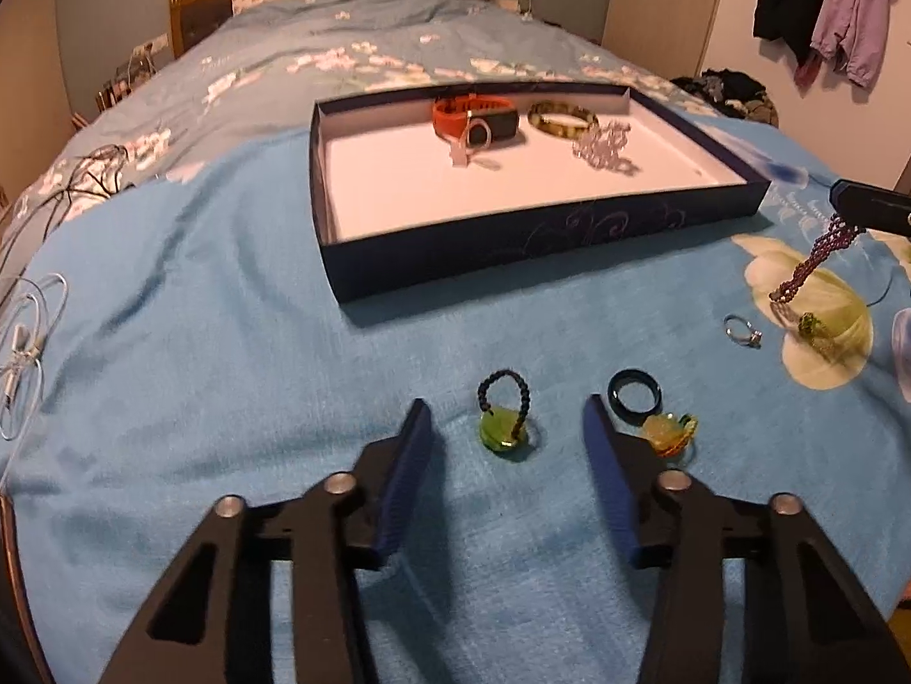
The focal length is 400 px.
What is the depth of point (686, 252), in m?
0.213
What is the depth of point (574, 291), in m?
0.181
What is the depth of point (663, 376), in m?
0.154
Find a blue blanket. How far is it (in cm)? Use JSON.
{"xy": [206, 367], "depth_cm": 12.8}
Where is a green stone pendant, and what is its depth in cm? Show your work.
Position in the image: (498, 423)
Opposite edges: (492, 409), (509, 450)
Size in the image = sqrt((509 - 492)**2 + (450 - 409)**2) = 44 px
True size ~ 1.5 cm
Depth = focal length * true size / size in the image = 400 * 1.5 / 44 = 13.6 cm
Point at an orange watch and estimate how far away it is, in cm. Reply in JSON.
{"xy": [505, 110], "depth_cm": 26.0}
